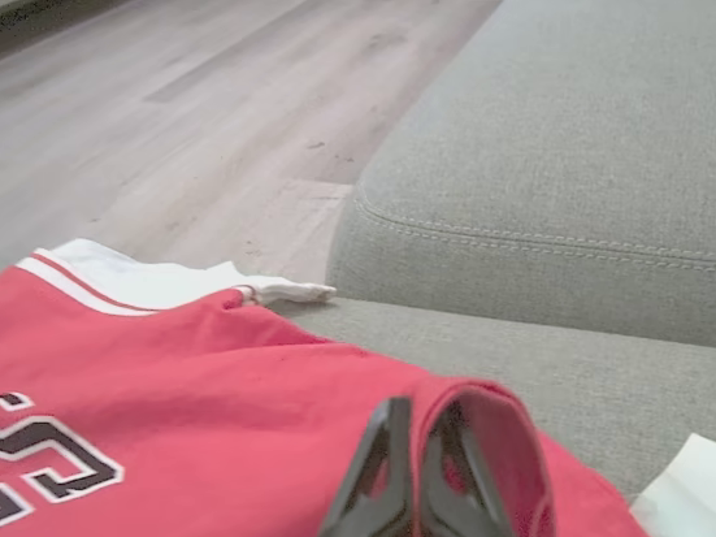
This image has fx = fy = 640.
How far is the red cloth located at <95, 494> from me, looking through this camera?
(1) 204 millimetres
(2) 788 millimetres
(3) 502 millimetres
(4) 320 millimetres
1
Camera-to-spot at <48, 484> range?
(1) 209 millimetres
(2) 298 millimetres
1
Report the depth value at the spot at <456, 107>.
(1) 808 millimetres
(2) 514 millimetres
2
